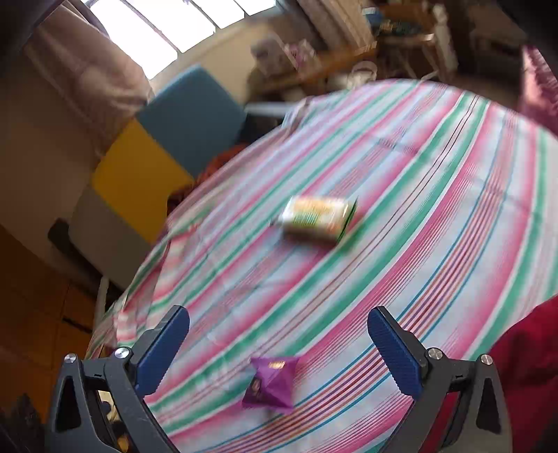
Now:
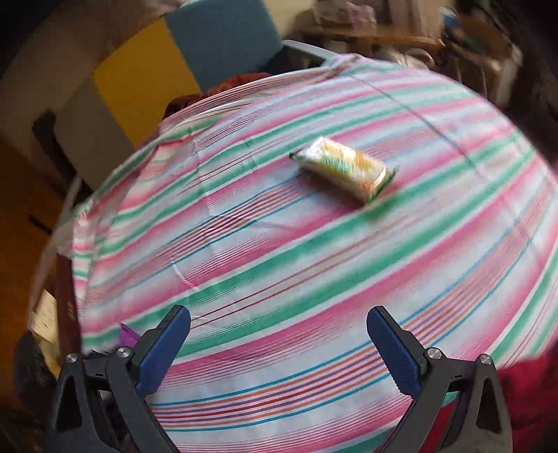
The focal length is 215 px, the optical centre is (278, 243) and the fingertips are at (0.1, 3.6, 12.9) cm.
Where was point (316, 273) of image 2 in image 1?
[312, 310]
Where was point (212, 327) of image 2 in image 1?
[245, 373]
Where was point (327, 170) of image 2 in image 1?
[300, 226]
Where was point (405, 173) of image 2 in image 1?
[366, 199]
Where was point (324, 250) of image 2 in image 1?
[315, 289]
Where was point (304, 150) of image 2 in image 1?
[280, 215]
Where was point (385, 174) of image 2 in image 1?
[347, 209]
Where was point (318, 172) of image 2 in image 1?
[295, 230]
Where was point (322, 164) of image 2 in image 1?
[295, 222]
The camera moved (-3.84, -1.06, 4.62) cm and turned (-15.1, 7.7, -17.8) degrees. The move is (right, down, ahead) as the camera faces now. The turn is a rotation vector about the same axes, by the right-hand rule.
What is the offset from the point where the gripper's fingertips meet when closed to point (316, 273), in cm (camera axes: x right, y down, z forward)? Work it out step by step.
In image 1: (312, 310)
Lens distortion: small
With the camera's turn undone = (312, 310) rotated by (15.1, -7.7, 17.8) degrees = (270, 254)
Disparity in x = 270 - 316 = -46 px
Pixels from centre = 270 - 278 = -8 px
Depth = (focal length × move right - pixels from centre × move ahead) / disparity = (215 × (-3.84) - (-8) × 4.62) / (-46) = (-825.6 - (-36.96)) / (-46) = -788.64 / (-46) = 17.1 cm
Right of the camera = (x - centre x) × depth / focal length = (316 - 278) × 17.1 / 215 = 3.0 cm
Down from the camera = (y - centre y) × depth / focal length = (273 - 243) × 17.1 / 215 = 2.4 cm
Offset = (right, down, depth) - fingertips = (3.0, 2.4, 17.1) - (0.1, 3.6, 12.9) = (2.9, -1.2, 4.2) cm
Between the fingers? no
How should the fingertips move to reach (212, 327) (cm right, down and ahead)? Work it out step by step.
In image 1: (245, 373)
Lens distortion: too large to triangulate
Estimated depth ≈ 17.4 cm
Right of the camera ≈ -5.8 cm
Down from the camera ≈ 7.4 cm
Offset = (right, down, depth) - fingertips = (-5.8, 7.4, 17.4) - (0.1, 3.6, 12.9) = (-5.9, 3.8, 4.5) cm
Between the fingers? no
